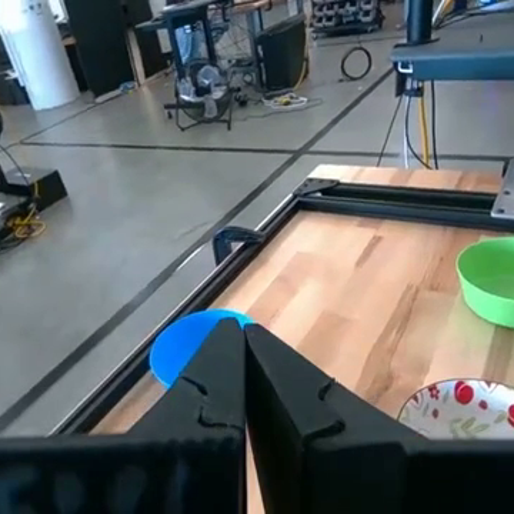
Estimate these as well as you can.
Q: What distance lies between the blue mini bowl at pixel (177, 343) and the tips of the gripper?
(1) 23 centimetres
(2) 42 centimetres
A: 2
